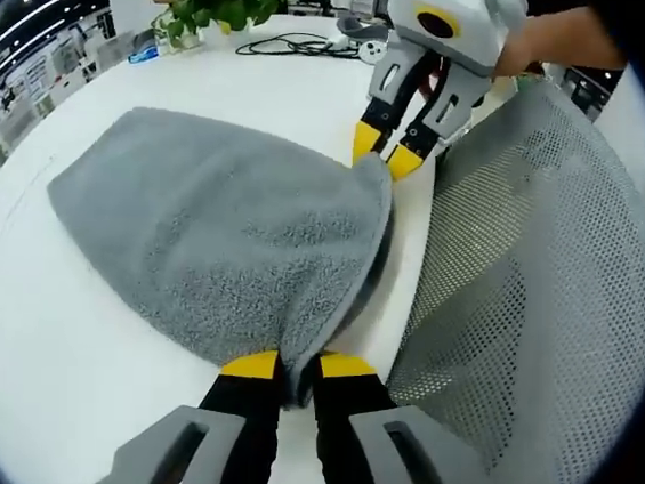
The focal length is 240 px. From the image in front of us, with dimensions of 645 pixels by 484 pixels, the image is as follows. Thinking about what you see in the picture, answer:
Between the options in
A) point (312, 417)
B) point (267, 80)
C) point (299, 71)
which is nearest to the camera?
point (312, 417)

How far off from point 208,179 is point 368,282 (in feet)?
0.464

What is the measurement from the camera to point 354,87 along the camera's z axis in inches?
12.93

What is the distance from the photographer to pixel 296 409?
110 millimetres

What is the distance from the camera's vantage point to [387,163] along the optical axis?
0.575 feet

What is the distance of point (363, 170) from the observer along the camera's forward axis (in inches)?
6.95

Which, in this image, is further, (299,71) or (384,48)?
(384,48)

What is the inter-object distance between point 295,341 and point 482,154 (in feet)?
0.735

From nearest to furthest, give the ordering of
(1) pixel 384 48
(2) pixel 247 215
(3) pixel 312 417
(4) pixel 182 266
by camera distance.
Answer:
(3) pixel 312 417
(4) pixel 182 266
(2) pixel 247 215
(1) pixel 384 48

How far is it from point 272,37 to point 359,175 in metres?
0.694

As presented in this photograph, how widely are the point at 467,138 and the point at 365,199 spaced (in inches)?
6.50

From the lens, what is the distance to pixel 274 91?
294 millimetres

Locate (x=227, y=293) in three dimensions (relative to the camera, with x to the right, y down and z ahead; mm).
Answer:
(-52, 29, 125)

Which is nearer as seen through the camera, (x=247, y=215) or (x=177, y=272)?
(x=177, y=272)

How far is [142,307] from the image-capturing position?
0.383 ft

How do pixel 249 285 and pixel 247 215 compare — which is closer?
pixel 249 285

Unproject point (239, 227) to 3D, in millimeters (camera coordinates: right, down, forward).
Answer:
(-54, -9, 152)

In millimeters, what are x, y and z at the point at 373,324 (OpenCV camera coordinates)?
(32, 51, 142)

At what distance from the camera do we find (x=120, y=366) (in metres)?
0.101

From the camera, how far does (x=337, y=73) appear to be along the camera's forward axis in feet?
1.182

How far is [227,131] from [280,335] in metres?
0.187

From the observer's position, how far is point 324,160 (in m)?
0.204

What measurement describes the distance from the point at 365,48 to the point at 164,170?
1.633 ft
